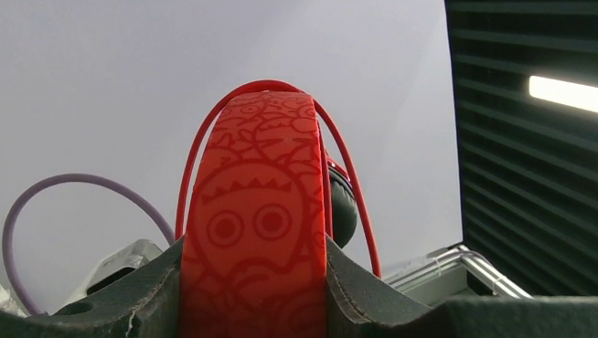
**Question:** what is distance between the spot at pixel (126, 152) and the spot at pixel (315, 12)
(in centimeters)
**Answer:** That's roughly 41.4 cm.

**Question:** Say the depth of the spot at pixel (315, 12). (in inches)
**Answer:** The camera is 27.3 in from the spot at pixel (315, 12).

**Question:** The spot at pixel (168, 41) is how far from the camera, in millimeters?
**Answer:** About 647 mm.

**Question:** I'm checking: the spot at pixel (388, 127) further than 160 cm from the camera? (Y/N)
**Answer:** N

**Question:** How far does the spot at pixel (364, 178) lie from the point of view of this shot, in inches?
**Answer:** The spot at pixel (364, 178) sits about 33.3 in away.

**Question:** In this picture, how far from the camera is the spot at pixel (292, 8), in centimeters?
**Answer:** I'd estimate 68.1 cm.

